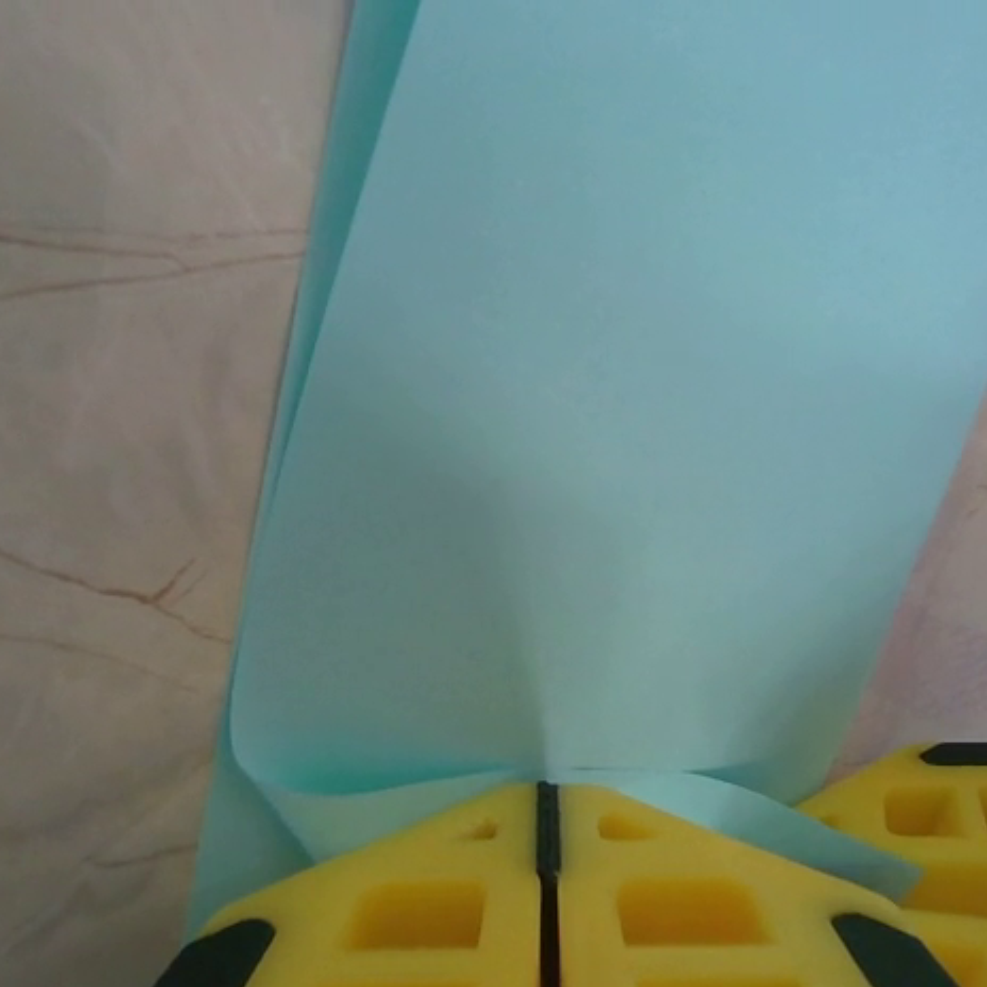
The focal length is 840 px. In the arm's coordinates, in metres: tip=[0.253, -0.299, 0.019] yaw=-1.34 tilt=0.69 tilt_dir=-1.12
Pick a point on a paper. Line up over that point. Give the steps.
Paper: pixel (679, 383)
Spot straight below the gripper: (534, 818)
Gap right in the picture: about 0.018 m
Gap up in the picture: about 0.048 m
Picture right, in the arm's axes = (cos(yaw), sin(yaw)) = (cos(-1.34), sin(-1.34)) = (0.229, -0.973)
Picture up, in the arm's axes = (-sin(yaw), cos(yaw)) = (0.973, 0.229)
Move = gap right * picture right + gap up * picture up = 0.018 * (0.229, -0.973) + 0.048 * (0.973, 0.229) = (0.051, -0.007) m
Target = tip + move = (0.253, -0.299) + (0.051, -0.007) = (0.304, -0.306) m
Length of the move = sqrt(0.051^2 + (-0.007)^2) = 0.051 m
Already lined up (within 0.02 m)? 0.051 >= 0.02, so no
